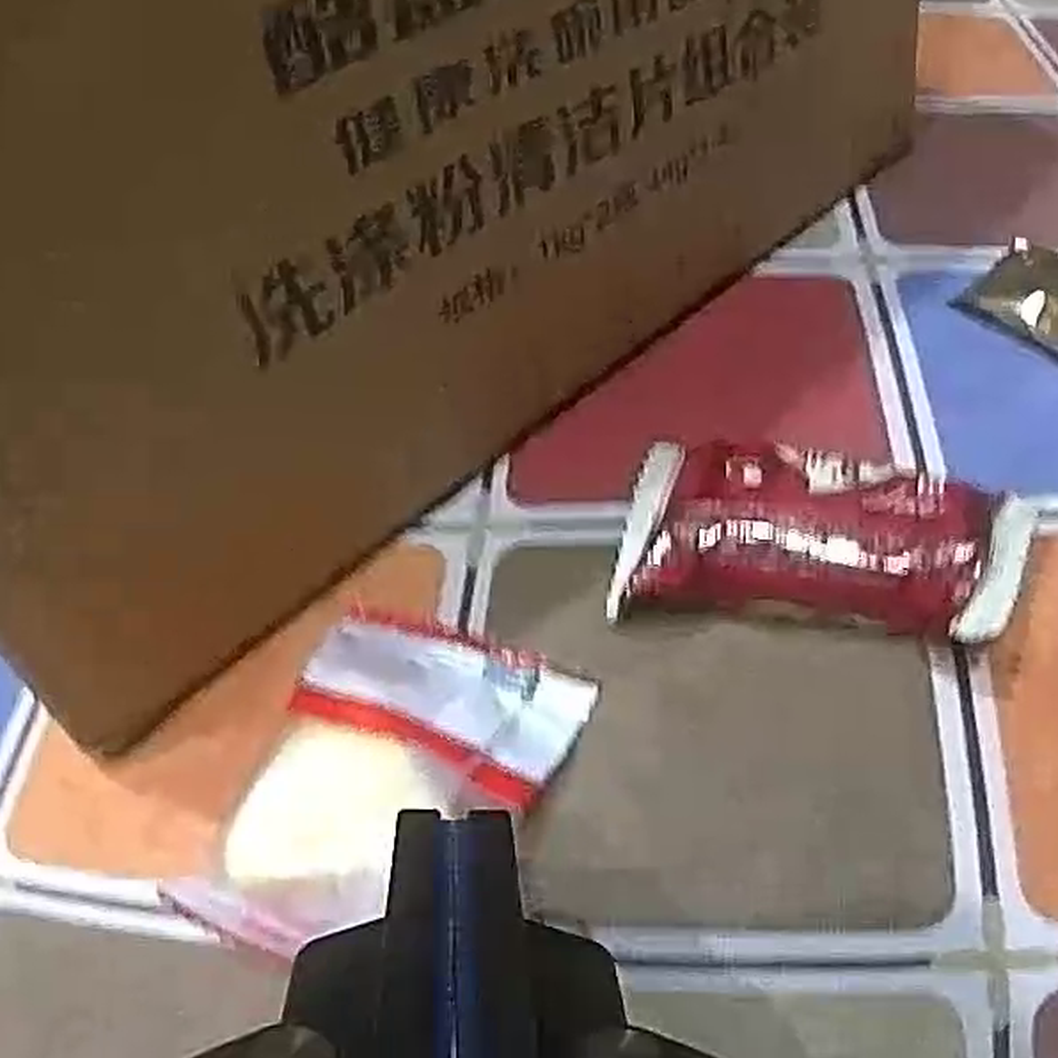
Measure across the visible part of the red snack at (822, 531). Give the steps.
Actual size ≈ 2.4 cm
Endpoints: (817, 619), (828, 454)
Size in the image = √((828 − 817)² + (619 − 454)²) = 165 px
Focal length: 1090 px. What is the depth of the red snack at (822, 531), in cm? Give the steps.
Depth = focal length × actual size / size in the image = 1090 × 2.4 / 165 = 15.9 cm
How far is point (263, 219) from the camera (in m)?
0.134
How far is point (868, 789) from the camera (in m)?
0.138
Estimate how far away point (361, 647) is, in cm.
16.3
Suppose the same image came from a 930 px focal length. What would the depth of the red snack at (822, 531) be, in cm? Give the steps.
Depth = focal length × actual size / size in the image = 930 × 2.4 / 165 = 13.5 cm
